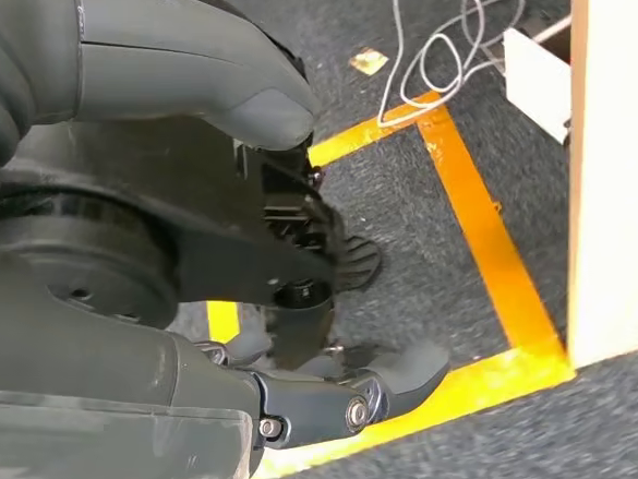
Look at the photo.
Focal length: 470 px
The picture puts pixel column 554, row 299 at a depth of 638 millimeters.
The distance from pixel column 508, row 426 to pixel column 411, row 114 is 556 millimeters.
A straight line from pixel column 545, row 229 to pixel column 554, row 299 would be 109 millimeters long.
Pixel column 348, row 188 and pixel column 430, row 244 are 202 millimeters apart.
